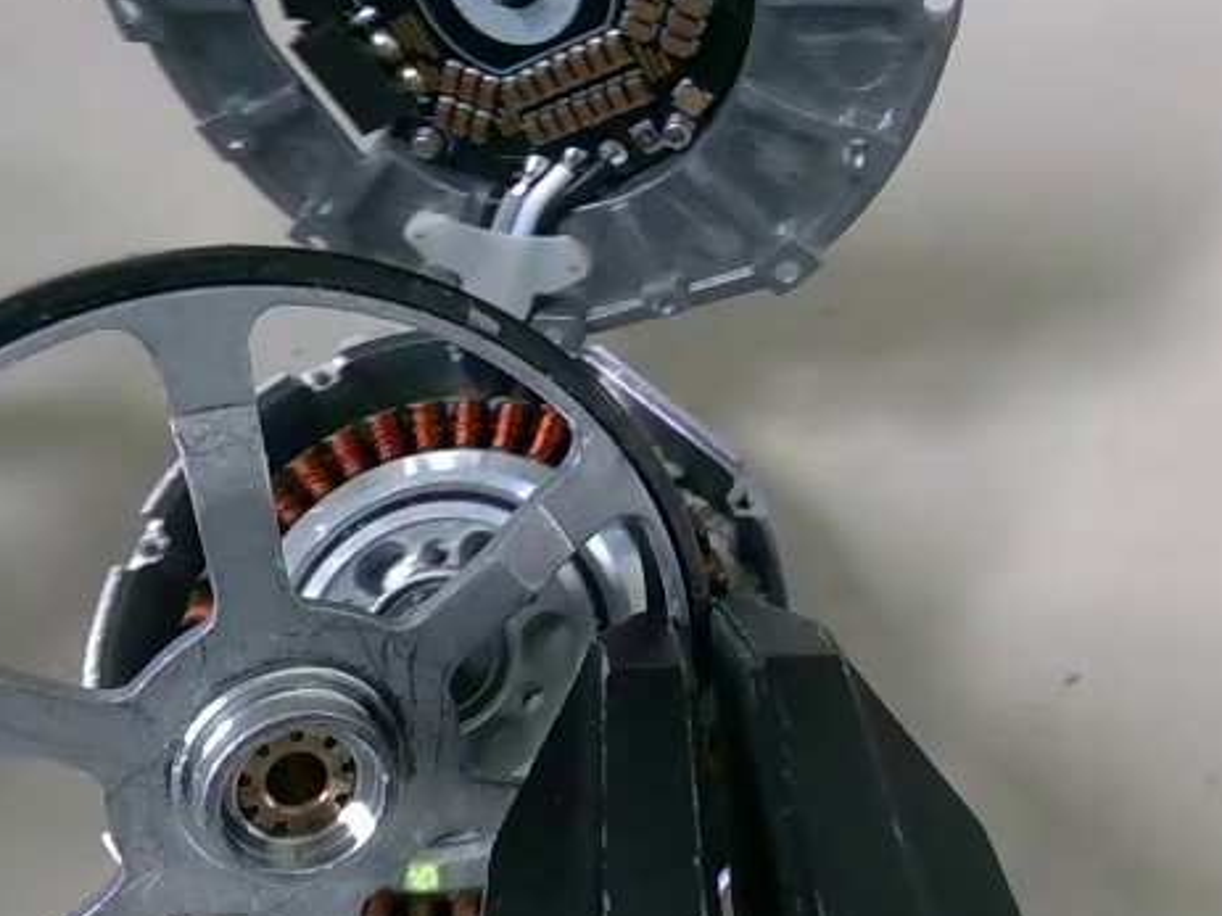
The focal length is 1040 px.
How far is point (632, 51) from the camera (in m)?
0.112
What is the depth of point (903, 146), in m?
0.109
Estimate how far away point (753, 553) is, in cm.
12.3
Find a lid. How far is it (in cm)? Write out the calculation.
Pixel: (676, 83)
Opposite edges: (196, 113), (922, 113)
Size in the image = 922 - 196 = 726 px
Real size ≈ 8.3 cm
Depth = focal length · real size / size in the image = 1040 · 8.3 / 726 = 11.9 cm
